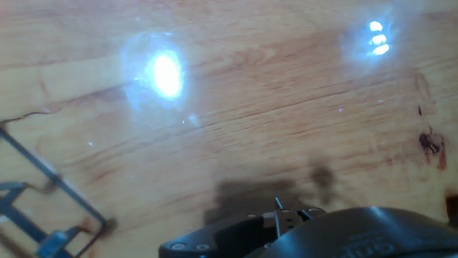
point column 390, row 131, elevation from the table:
0.0 cm.
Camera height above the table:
39.8 cm.
